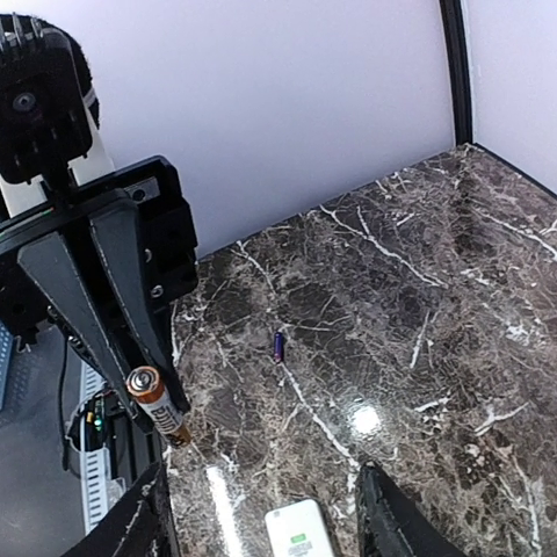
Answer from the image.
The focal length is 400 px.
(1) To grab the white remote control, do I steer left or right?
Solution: To reach the white remote control, the hand has to go right.
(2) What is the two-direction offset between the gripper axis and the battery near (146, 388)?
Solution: Before approaching the battery near (146, 388), the arm must first move 34 millimeters left and 11 millimeters up.
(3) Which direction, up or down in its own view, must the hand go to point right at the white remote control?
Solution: Per the wrist feed, pointing the jaws at the white remote control needs a move down.
